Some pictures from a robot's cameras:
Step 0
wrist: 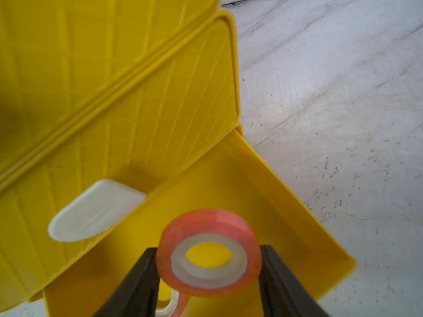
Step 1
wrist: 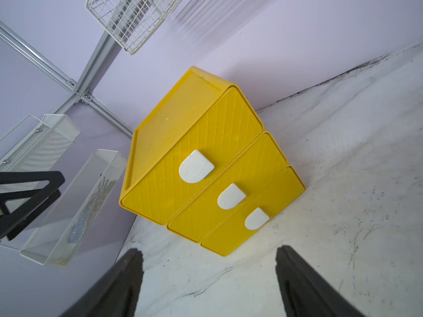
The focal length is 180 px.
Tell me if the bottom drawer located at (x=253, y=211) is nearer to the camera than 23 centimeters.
No
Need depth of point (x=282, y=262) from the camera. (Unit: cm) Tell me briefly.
Depth: 9.6 centimeters.
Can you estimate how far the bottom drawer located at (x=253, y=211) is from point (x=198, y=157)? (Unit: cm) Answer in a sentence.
They're about 14.6 centimeters apart.
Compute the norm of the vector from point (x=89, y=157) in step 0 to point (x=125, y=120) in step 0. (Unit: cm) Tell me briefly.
About 1.9 centimeters apart.
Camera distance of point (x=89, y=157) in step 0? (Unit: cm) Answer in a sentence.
It's roughly 6.7 centimeters from the lens.
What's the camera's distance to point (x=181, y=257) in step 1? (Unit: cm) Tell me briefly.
About 41.0 centimeters.
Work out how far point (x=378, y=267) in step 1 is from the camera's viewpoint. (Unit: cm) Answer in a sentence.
That's 21.0 centimeters.
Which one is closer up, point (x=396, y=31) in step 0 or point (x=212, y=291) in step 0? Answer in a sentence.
Point (x=212, y=291) in step 0 sits closer.
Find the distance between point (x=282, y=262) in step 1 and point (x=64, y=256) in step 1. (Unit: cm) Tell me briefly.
About 59.3 centimeters.
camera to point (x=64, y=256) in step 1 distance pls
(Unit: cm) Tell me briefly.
46.4 centimeters.
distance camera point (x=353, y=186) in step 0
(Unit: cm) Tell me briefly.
Close to 17.2 centimeters.
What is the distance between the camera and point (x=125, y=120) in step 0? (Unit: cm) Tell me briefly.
Around 6.6 centimeters.
